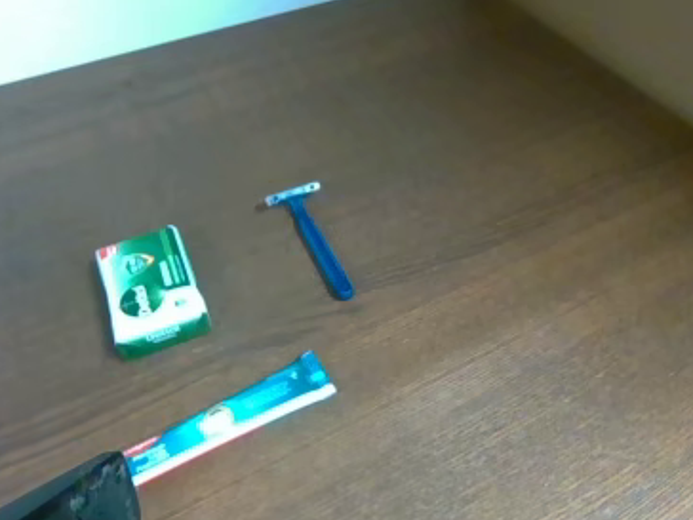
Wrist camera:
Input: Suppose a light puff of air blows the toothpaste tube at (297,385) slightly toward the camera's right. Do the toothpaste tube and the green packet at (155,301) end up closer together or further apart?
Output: further apart
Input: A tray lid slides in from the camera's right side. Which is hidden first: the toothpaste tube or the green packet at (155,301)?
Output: the toothpaste tube
